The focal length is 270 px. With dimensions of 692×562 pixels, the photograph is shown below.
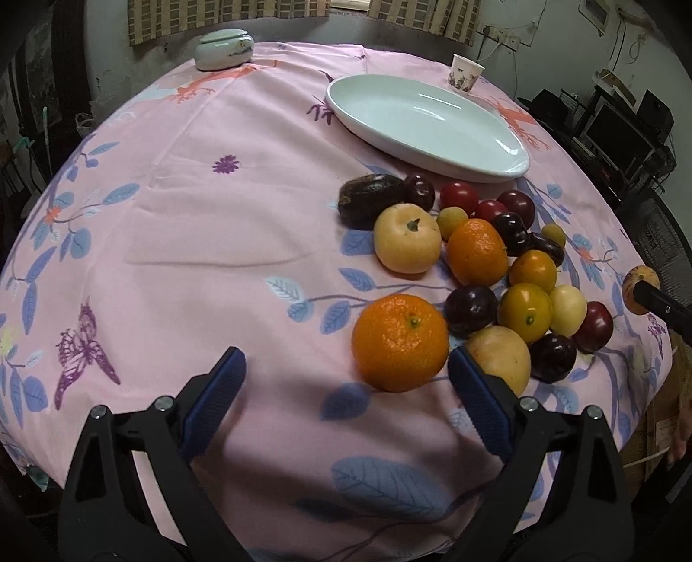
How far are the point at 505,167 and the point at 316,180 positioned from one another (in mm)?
225

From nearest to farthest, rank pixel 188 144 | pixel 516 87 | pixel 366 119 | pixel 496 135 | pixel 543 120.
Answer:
pixel 188 144, pixel 366 119, pixel 496 135, pixel 543 120, pixel 516 87

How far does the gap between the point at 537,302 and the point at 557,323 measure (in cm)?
4.6

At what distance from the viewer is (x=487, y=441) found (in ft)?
0.230

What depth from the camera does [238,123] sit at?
24.6 centimetres

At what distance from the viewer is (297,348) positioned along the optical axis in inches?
5.08

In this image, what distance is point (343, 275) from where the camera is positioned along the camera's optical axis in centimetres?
15.6

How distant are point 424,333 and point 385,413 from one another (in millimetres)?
41

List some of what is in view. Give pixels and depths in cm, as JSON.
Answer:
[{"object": "pale fruit", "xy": [500, 361], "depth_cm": 10.9}]

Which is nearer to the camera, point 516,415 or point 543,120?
point 516,415

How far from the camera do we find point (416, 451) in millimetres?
95

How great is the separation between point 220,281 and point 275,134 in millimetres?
174

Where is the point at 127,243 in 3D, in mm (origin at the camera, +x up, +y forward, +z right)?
(23, 147, -162)

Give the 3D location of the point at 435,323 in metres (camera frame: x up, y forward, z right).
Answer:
(-0.022, 0.111, 0.039)

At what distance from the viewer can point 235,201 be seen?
181 millimetres

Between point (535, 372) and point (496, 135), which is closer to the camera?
point (535, 372)

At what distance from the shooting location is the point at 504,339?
11.7 cm

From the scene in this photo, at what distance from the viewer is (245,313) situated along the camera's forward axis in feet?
0.446
